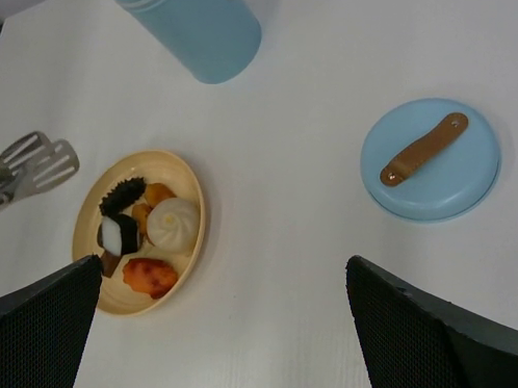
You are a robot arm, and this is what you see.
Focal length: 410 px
Relative to my fingers, the lid is on my right.
Measured along the approach axis, the fingertips are short of the lid by 15.4 cm.
